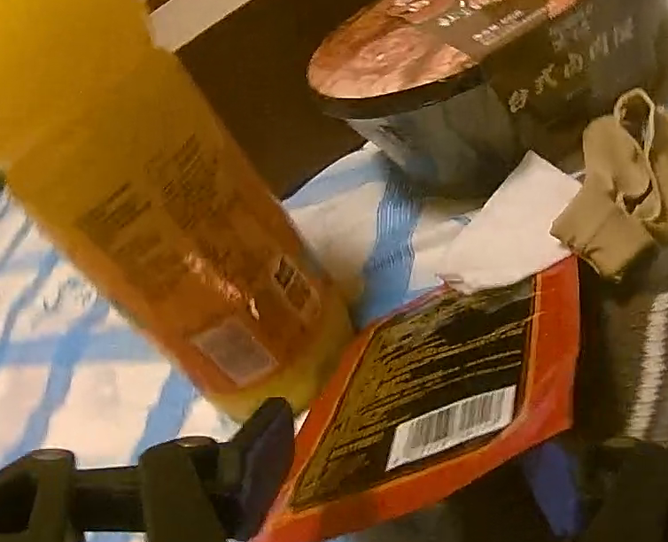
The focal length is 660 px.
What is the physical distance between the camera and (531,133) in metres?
0.293

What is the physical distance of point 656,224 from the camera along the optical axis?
231mm

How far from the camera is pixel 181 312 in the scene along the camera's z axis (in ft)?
0.831

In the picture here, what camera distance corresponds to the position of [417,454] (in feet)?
0.549

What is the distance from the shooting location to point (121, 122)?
21.7cm

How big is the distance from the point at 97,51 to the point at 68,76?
0.044 ft

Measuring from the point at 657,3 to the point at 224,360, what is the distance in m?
0.260

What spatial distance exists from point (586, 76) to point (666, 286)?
0.118 metres

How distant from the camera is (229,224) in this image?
9.77 inches

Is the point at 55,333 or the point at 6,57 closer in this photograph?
the point at 6,57

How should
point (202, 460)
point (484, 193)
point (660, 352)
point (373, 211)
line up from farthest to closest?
point (373, 211), point (484, 193), point (660, 352), point (202, 460)

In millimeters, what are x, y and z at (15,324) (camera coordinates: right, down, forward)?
(-264, 45, 500)

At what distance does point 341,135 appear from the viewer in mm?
406

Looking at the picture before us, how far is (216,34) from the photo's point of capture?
13.77 inches

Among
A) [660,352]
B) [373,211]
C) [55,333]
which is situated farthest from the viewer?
[55,333]

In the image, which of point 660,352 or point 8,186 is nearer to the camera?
point 660,352

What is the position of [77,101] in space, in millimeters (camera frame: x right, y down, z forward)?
(-88, -56, 207)

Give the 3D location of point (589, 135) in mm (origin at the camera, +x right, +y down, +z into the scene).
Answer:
(99, -53, 241)

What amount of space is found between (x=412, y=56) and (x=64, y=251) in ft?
0.547

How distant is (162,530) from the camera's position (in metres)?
0.078

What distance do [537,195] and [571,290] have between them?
77 mm

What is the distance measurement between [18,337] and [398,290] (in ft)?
1.083

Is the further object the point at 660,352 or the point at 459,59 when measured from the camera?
the point at 459,59
